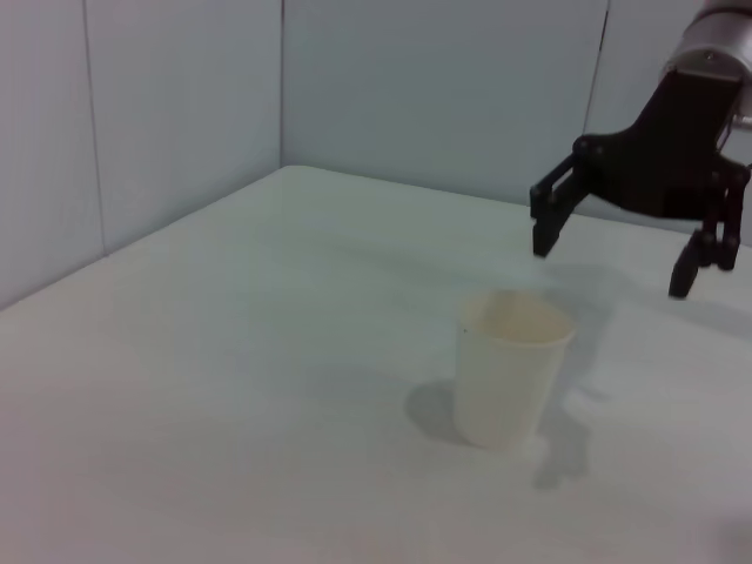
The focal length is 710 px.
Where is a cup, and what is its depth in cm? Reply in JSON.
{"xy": [508, 370], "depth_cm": 40.2}
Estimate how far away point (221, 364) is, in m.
0.498
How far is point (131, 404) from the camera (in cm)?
44.7
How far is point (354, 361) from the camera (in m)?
0.518
